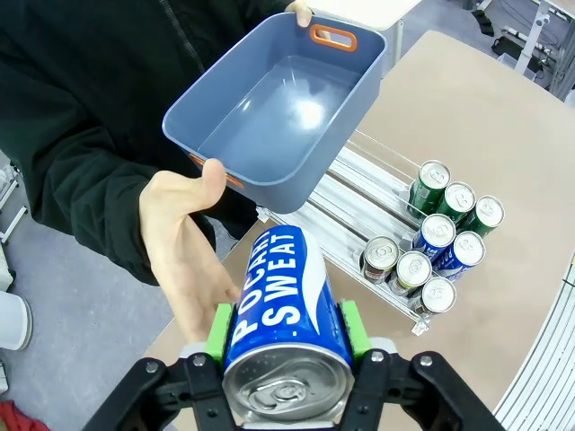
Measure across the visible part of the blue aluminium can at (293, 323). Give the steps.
Physical span ≈ 4.3 cm
Endpoints: (233, 323), (341, 323)
Apparent span = 341 - 233 = 108 px
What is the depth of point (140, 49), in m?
0.405
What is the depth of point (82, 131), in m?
0.394
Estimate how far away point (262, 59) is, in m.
0.490
